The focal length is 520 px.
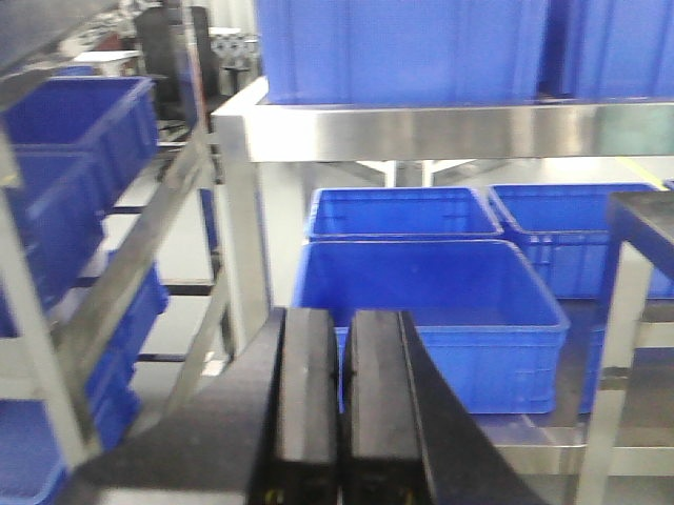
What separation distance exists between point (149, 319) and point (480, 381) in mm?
797

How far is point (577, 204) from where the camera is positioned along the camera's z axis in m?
1.44

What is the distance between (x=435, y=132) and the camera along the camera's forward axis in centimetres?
59.1

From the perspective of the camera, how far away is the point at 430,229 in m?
1.40

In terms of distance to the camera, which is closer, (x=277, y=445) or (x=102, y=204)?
(x=277, y=445)

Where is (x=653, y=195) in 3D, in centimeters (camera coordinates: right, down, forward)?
(38.0, -4.0, 60.5)

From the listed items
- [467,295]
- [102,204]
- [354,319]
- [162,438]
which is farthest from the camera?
[467,295]

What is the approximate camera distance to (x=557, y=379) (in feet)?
3.14

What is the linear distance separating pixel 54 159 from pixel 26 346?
0.33m

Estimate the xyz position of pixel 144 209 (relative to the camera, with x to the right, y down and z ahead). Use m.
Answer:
(-0.320, -0.035, 0.928)

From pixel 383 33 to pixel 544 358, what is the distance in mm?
537

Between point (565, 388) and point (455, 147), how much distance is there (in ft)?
1.88

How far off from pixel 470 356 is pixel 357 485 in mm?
771

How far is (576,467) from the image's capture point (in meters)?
0.75

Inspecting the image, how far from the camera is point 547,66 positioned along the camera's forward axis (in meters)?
0.70

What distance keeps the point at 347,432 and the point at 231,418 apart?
0.060 feet

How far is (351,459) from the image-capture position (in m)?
0.07

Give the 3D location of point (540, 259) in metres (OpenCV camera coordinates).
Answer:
(0.480, 0.067, 1.160)

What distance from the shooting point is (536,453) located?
79.9 centimetres

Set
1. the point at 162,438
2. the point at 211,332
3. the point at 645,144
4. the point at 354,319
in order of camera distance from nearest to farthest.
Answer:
the point at 162,438 < the point at 354,319 < the point at 645,144 < the point at 211,332

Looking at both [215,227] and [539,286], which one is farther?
[215,227]

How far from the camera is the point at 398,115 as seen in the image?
1.918 ft

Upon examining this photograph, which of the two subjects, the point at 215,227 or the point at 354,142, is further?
the point at 215,227
